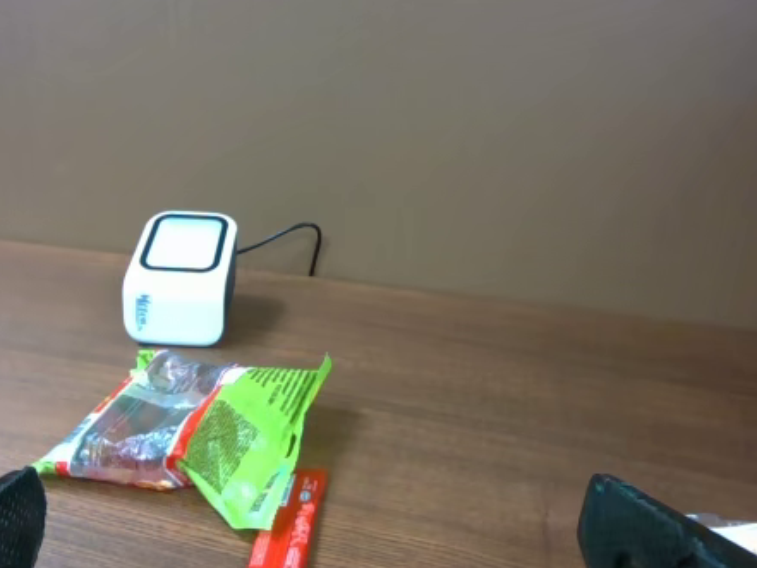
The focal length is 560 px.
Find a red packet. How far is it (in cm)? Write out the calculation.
Position in the image: (280, 546)
Opposite edges: (261, 532), (309, 546)
Apparent size = sqrt((309 - 261)^2 + (546 - 532)^2) = 50 px
Real size ≈ 2.8 cm
Depth = focal length * real size / apparent size = 560 * 2.8 / 50 = 31.4 cm
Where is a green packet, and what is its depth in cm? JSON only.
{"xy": [198, 424], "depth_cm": 33.2}
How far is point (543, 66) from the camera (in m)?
0.50
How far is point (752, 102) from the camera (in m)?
0.48
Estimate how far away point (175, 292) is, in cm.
47.3
